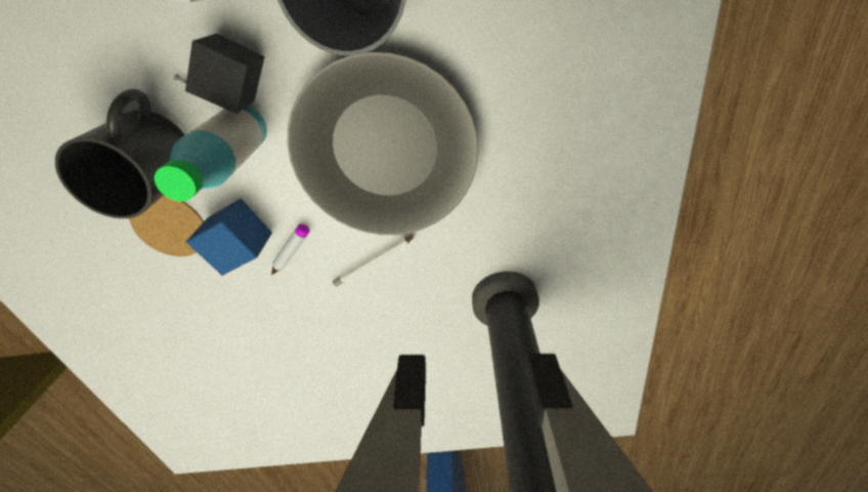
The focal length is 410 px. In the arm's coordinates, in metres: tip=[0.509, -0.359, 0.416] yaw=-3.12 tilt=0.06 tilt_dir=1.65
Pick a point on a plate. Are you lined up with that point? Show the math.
Plate: pixel (382, 144)
Where the gripper would land: (448, 87)
Gap right in the picture ≈ -0.070 m
Gap up in the picture ≈ -0.060 m
Picture right, in the arm's axes = (cos(yaw), sin(yaw)) = (cos(-3.12), sin(-3.12)) = (-1.000, -0.022)
Picture up, in the arm's axes = (-sin(yaw), cos(yaw)) = (0.022, -1.000)
Move = gap right · picture right + gap up · picture up = -0.070 · (-1.000, -0.022) + (-0.060) · (0.022, -1.000) = (0.069, 0.062) m
New position = tip + move = (0.509, -0.359) + (0.069, 0.062) = (0.578, -0.297) m
Distance to move = √(0.069² + 0.062²) = 0.093 m
Lined up (within 0.02 m)? 0.093 ≥ 0.02, so no
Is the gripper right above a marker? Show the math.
Marker: pixel (290, 248)
Where the gripper would land: (448, 87)
Gap right in the picture ≈ -0.194 m
Gap up in the picture ≈ -0.187 m
Picture right, in the arm's axes = (cos(yaw), sin(yaw)) = (cos(-3.12), sin(-3.12)) = (-1.000, -0.022)
Picture up, in the arm's axes = (-sin(yaw), cos(yaw)) = (0.022, -1.000)
Move = gap right · picture right + gap up · picture up = -0.194 · (-1.000, -0.022) + (-0.187) · (0.022, -1.000) = (0.190, 0.191) m
New position = tip + move = (0.509, -0.359) + (0.190, 0.191) = (0.699, -0.168) m
Distance to move = √(0.190² + 0.191²) = 0.269 m
Lined up (within 0.02 m)? 0.269 ≥ 0.02, so no
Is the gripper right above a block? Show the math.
Block: pixel (223, 72)
Where the gripper would land: (448, 87)
Gap right in the picture ≈ -0.199 m
Gap up in the picture ≈ 0.022 m
Picture right, in the arm's axes = (cos(yaw), sin(yaw)) = (cos(-3.12), sin(-3.12)) = (-1.000, -0.022)
Picture up, in the arm's axes = (-sin(yaw), cos(yaw)) = (0.022, -1.000)
Move = gap right · picture right + gap up · picture up = -0.199 · (-1.000, -0.022) + 0.022 · (0.022, -1.000) = (0.199, -0.018) m
New position = tip + move = (0.509, -0.359) + (0.199, -0.018) = (0.708, -0.377) m
Distance to move = √(0.199² + (-0.018)²) = 0.200 m
Lined up (within 0.02 m)? 0.200 ≥ 0.02, so no
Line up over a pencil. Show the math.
Pencil: pixel (373, 260)
Where the gripper would land: (448, 87)
Gap right in the picture ≈ -0.096 m
Gap up in the picture ≈ -0.212 m
Picture right, in the arm's axes = (cos(yaw), sin(yaw)) = (cos(-3.12), sin(-3.12)) = (-1.000, -0.022)
Picture up, in the arm's axes = (-sin(yaw), cos(yaw)) = (0.022, -1.000)
Move = gap right · picture right + gap up · picture up = -0.096 · (-1.000, -0.022) + (-0.212) · (0.022, -1.000) = (0.091, 0.214) m
New position = tip + move = (0.509, -0.359) + (0.091, 0.214) = (0.600, -0.145) m
Distance to move = √(0.091² + 0.214²) = 0.233 m
Lined up to begin with (within 0.02 m)? 0.233 ≥ 0.02, so no
